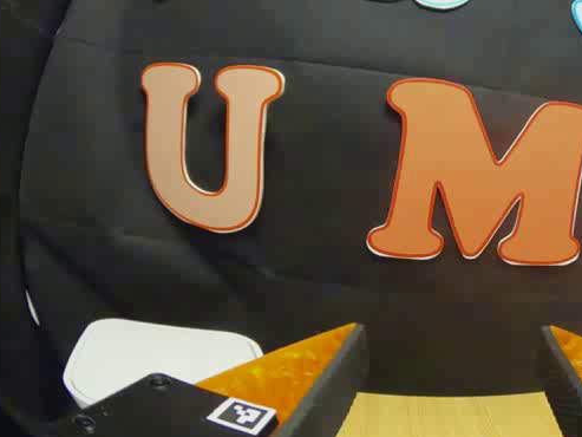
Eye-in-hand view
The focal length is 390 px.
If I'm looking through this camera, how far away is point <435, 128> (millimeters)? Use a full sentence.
The z-distance from the camera to point <435, 128> is 564 millimeters.
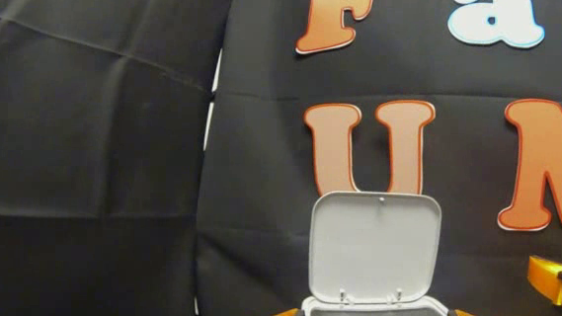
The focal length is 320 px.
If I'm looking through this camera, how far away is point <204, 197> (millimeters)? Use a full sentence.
The z-distance from the camera to point <204, 197> is 946 millimeters.
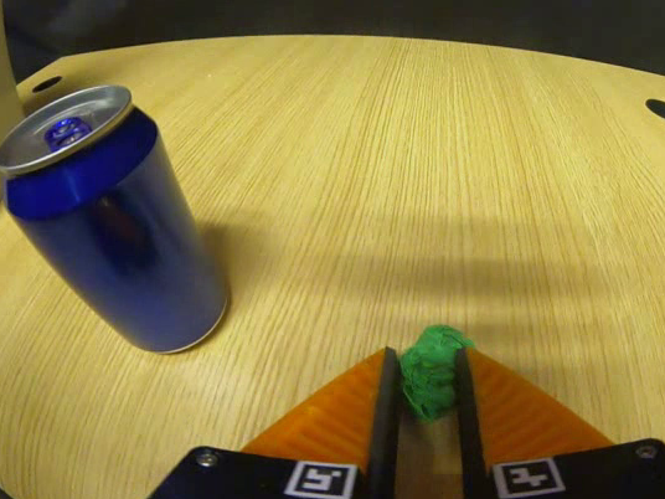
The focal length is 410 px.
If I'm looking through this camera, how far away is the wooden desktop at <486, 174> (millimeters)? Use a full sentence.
The z-distance from the camera to the wooden desktop at <486, 174> is 220 millimeters.
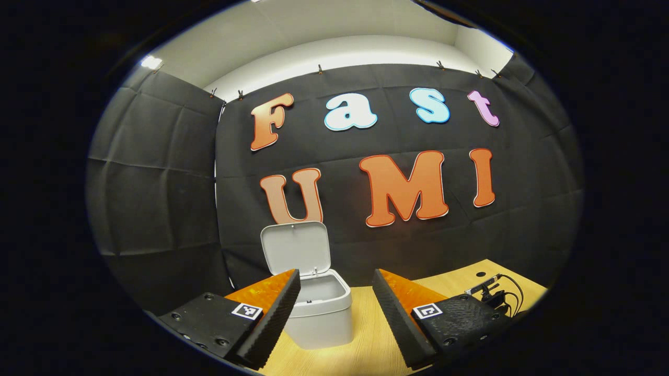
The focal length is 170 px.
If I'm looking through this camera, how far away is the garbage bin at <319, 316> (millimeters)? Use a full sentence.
The z-distance from the camera to the garbage bin at <319, 316> is 296 millimeters.
